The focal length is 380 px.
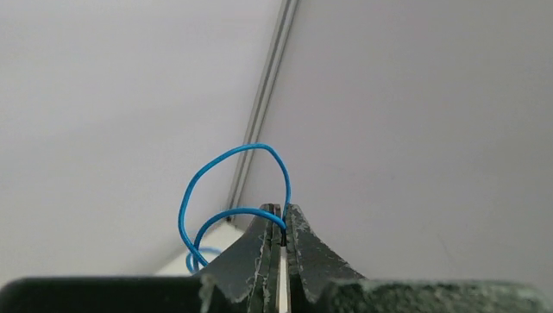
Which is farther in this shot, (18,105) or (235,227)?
(235,227)

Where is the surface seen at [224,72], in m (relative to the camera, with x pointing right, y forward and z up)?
(-0.107, 0.775, 0.173)

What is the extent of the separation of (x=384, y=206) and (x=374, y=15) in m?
0.412

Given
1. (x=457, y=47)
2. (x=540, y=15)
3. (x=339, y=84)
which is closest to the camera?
(x=540, y=15)

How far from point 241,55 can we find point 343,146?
303 mm

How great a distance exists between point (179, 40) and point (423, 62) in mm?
455

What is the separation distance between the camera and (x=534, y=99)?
0.636 metres

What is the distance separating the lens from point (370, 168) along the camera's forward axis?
83.5 cm

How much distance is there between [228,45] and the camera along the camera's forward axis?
2.429ft

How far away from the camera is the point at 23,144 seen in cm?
46.9

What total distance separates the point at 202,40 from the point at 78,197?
333 millimetres

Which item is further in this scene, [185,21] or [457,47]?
[457,47]

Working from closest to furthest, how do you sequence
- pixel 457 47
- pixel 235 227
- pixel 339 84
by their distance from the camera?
pixel 457 47 < pixel 339 84 < pixel 235 227

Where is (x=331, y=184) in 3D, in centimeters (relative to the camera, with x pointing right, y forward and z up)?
(13.4, 90.0, -6.9)

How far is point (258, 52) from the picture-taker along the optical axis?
841 mm

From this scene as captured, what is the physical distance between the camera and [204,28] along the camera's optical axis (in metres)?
0.657

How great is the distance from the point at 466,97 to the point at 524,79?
97mm

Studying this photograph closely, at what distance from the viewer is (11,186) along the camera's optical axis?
48.2 centimetres

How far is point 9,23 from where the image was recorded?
394mm

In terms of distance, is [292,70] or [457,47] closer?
[457,47]

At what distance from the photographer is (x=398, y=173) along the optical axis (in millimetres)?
806

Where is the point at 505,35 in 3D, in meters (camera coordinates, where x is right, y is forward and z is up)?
(0.399, 0.633, 0.211)

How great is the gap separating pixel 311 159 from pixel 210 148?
0.244 metres
